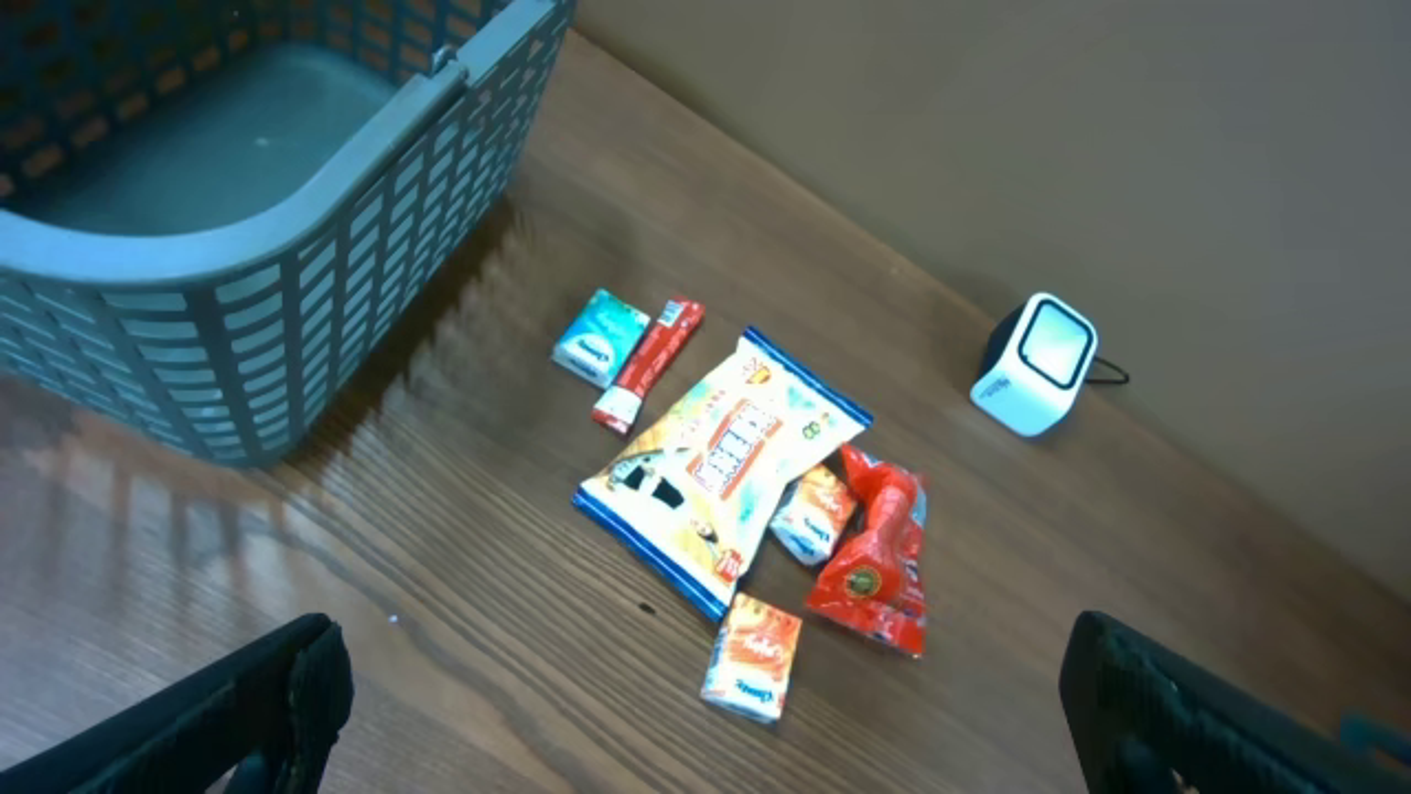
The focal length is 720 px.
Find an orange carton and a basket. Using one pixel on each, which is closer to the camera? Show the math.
Orange carton: at (752, 660), depth: about 49.3 cm
Basket: at (261, 144), depth: about 54.8 cm
Comparison: 49.3 < 54.8
Closer: orange carton
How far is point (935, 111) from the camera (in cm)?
70.9
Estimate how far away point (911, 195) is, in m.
0.783
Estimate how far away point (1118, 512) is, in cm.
75.0
